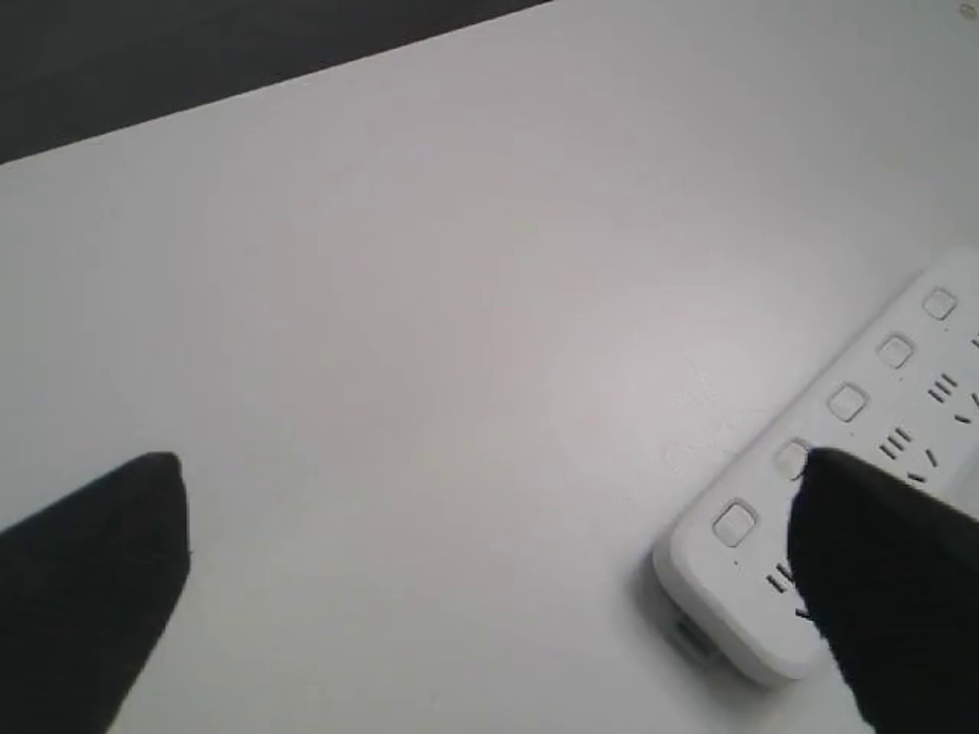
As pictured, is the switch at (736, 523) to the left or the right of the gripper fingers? right
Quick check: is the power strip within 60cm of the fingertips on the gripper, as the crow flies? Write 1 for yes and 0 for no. 1
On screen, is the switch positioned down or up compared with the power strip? down
